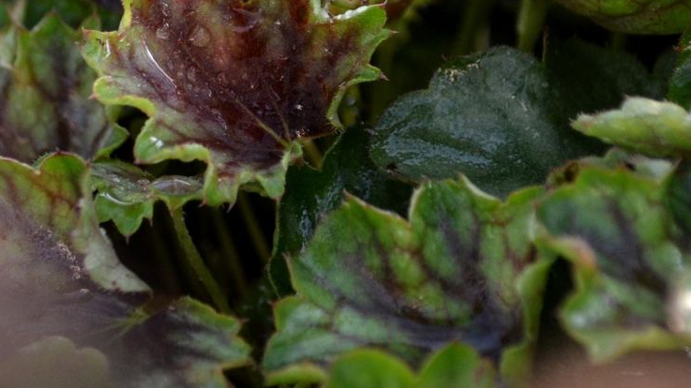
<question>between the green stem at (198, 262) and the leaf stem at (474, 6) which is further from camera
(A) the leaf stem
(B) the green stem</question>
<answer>A</answer>
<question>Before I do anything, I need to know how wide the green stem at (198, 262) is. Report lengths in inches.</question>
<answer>0.1in</answer>
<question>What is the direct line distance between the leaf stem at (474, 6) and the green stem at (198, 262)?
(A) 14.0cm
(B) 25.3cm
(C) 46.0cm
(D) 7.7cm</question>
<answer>D</answer>
